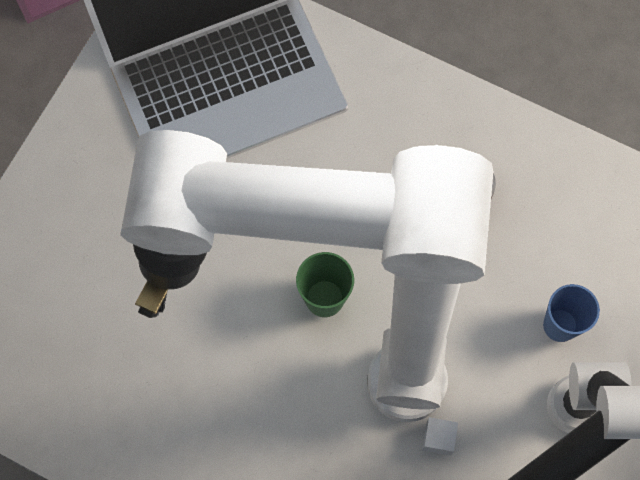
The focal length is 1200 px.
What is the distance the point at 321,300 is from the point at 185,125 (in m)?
0.33

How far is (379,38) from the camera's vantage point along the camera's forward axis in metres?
1.82

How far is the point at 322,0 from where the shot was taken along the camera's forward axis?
2.89 meters

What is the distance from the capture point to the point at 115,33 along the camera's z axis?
1728mm

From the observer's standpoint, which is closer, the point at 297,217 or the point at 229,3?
the point at 297,217

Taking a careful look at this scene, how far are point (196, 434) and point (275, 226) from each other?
2.276ft

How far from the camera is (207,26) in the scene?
70.89 inches

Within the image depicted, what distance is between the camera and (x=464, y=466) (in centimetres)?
162.6

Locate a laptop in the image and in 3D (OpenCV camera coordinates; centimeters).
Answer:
[217,68], at (-15.3, -25.6, 179.0)

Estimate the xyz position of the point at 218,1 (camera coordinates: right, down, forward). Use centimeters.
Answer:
(-14.9, -35.0, 176.0)

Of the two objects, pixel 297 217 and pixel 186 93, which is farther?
pixel 186 93

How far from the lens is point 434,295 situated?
43.11 inches

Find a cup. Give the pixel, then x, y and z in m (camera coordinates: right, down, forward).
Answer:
(570, 313), at (0.352, 0.103, 1.684)

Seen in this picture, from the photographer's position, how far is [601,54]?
112.20 inches

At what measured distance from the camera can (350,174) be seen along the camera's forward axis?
39.35 inches

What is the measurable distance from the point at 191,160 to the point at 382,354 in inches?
22.92

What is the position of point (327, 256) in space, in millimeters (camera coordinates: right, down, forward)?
(10, 22, 1620)

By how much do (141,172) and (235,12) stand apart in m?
0.79
